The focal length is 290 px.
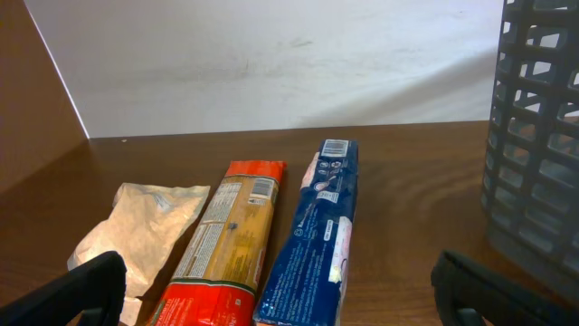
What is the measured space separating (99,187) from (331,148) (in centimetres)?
39.8

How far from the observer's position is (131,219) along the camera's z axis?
325 mm

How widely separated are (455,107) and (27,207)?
0.776 m

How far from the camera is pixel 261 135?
621 mm

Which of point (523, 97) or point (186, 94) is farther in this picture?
point (186, 94)

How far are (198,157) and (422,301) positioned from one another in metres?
0.441

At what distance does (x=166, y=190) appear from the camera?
0.447m

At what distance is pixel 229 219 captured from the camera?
1.131 feet

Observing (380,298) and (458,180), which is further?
(458,180)

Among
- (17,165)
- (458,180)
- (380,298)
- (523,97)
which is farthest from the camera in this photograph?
(17,165)

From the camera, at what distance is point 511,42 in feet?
0.735

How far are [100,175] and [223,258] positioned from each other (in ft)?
1.233

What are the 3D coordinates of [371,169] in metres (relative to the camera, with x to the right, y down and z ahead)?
(0.128, 0.010, 0.467)

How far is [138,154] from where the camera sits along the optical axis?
596mm

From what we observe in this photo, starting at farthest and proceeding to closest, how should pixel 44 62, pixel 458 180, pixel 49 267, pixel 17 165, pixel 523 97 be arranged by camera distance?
pixel 44 62 → pixel 17 165 → pixel 458 180 → pixel 49 267 → pixel 523 97

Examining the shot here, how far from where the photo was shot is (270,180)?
0.416 metres

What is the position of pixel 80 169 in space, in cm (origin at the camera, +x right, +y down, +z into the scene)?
(-40.5, 1.2, 56.0)

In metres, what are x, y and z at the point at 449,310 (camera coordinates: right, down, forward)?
(0.046, 0.043, 0.085)

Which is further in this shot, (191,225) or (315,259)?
(191,225)

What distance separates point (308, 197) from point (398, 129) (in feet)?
1.199

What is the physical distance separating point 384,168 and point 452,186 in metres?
0.100

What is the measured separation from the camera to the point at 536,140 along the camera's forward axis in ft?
0.741

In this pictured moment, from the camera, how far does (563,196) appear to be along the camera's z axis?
219mm
